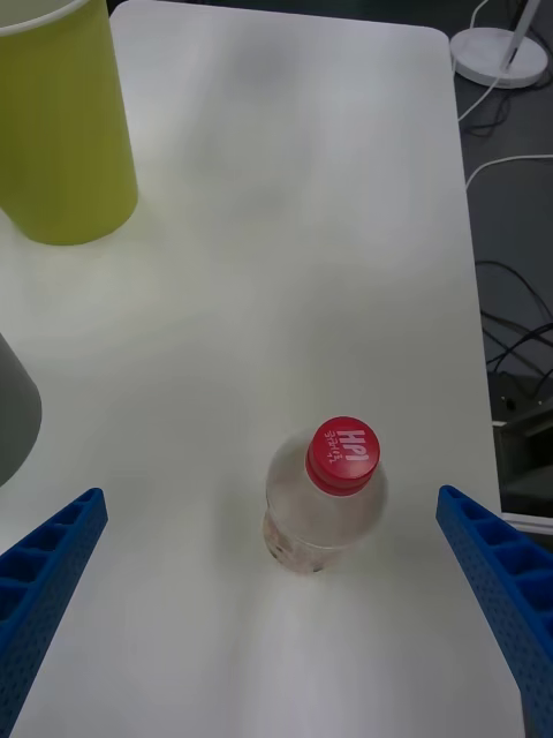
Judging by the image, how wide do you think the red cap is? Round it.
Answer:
I'd put it at 0.03 m.
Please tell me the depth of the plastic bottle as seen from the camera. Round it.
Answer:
The camera is 0.22 m from the plastic bottle.
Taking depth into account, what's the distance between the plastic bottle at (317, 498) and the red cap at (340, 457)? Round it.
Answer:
My estimate is 0.04 m.
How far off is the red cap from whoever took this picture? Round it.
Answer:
It's about 0.19 m away.
